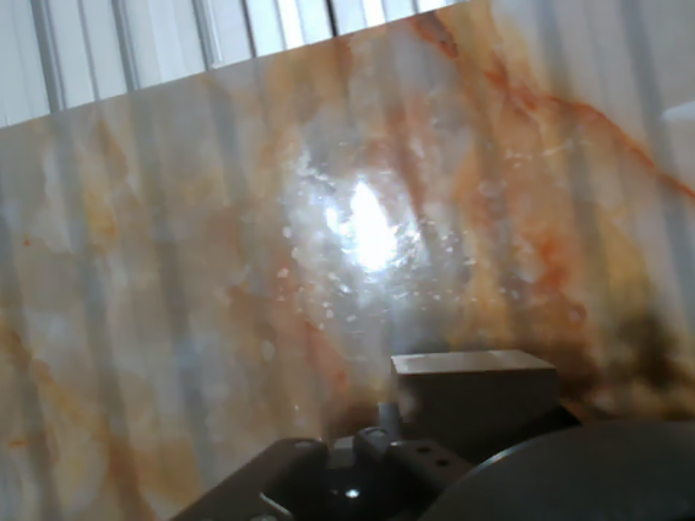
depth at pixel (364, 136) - 0.359 m
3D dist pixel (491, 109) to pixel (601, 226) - 0.087 m
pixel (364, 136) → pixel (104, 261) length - 0.159 m
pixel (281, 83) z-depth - 0.363 m
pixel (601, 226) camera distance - 0.349 m
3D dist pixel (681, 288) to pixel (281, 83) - 0.242 m
